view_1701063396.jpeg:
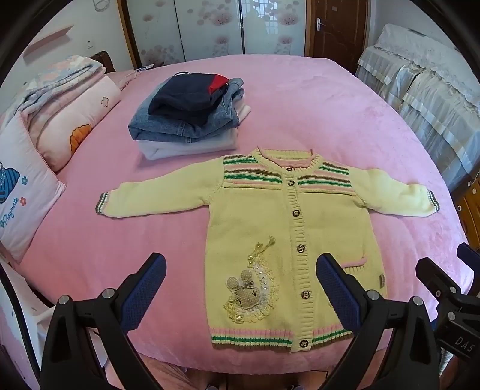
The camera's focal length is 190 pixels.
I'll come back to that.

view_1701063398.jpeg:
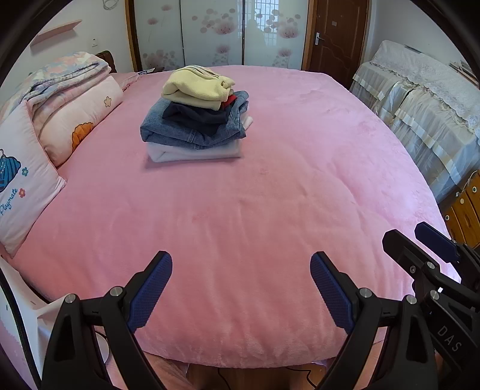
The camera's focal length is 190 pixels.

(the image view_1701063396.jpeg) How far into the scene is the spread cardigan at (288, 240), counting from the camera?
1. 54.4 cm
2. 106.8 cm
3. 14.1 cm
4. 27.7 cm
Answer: 4.
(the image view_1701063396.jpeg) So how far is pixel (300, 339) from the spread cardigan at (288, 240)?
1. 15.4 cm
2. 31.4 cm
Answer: 1.
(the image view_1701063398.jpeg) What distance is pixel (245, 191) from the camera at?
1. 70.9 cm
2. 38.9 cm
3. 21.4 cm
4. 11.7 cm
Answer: 2.
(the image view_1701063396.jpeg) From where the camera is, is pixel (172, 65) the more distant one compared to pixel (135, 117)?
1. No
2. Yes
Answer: 2.
